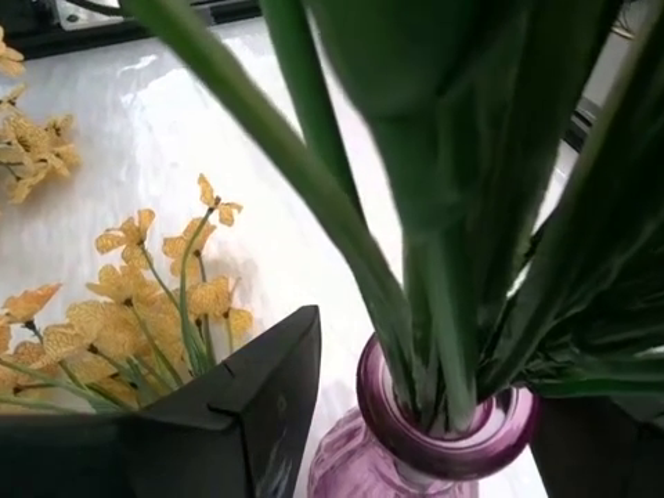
The range from the camera to pixel (69, 381) is 20.4 cm.
Pixel (155, 132) sits 34.9 cm from the camera.
In the depth comparison of pixel (541, 404) and pixel (86, 201), the closer one is pixel (541, 404).
Of pixel (188, 376) and pixel (482, 453), the camera is farther from pixel (188, 376).
The depth at pixel (43, 381) is 20.4 cm.
